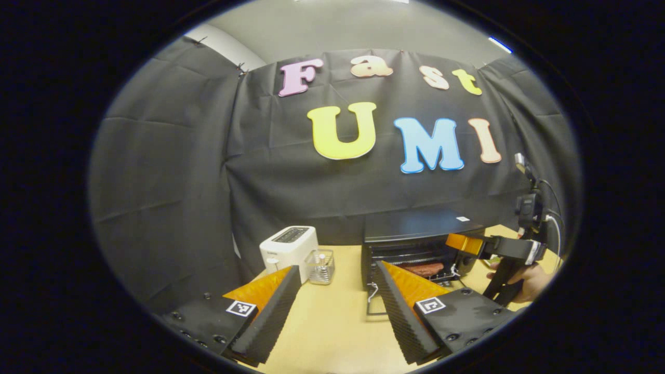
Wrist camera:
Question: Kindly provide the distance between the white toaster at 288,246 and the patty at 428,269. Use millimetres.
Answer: 408

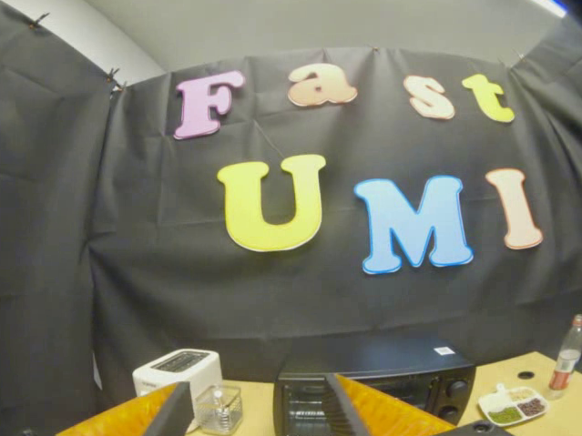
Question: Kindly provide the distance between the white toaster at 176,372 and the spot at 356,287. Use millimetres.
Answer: 565

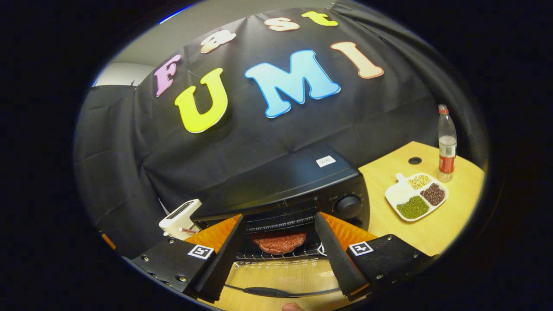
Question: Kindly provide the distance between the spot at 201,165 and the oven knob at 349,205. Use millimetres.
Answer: 670

